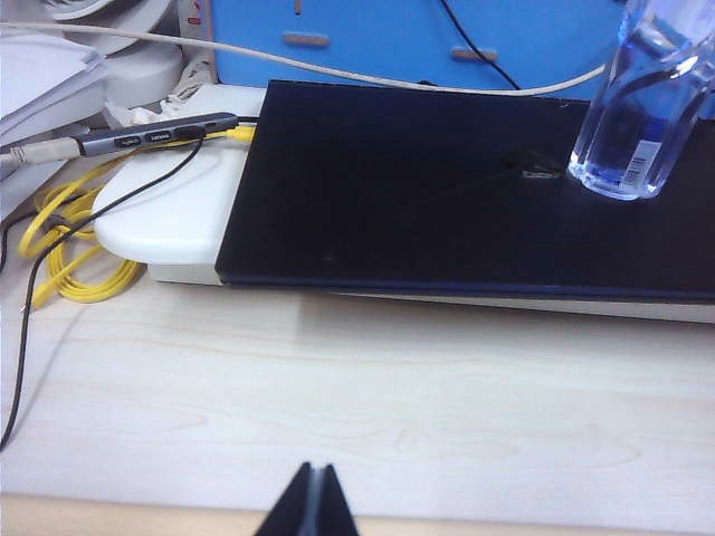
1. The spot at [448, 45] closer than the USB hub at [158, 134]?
No.
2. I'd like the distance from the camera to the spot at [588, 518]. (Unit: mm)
Around 219 millimetres.
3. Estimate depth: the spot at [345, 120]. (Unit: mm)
Around 357 millimetres.
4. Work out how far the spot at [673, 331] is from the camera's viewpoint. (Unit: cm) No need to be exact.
Around 31 centimetres.
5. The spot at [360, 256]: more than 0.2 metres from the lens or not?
Yes.
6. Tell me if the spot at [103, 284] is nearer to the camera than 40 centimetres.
Yes.
